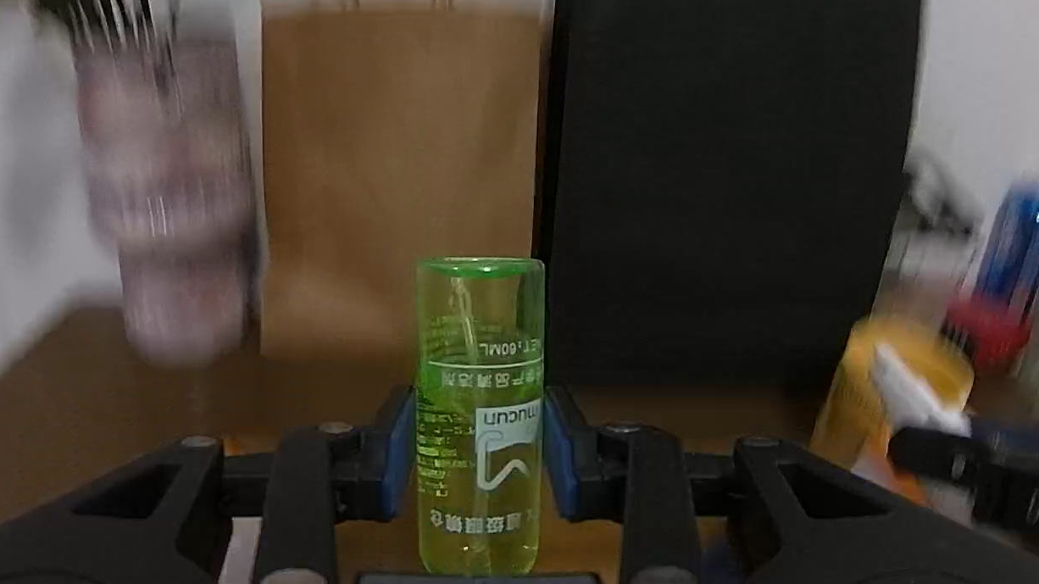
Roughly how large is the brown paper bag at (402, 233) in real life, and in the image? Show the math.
True size ≈ 25.1 cm
Edge pixels: (402, 8), (402, 360)
Size in pixels = 360 - 8 = 352 px
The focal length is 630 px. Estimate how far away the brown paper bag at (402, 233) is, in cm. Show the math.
Distance = focal length × true size / size in pixels = 630 × 25.1 / 352 = 44.9 cm
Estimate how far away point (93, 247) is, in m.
0.535
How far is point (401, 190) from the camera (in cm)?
43.6
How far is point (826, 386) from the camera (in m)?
0.436
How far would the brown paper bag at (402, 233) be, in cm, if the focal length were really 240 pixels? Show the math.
Distance = focal length × true size / size in pixels = 240 × 25.1 / 352 = 17.1 cm
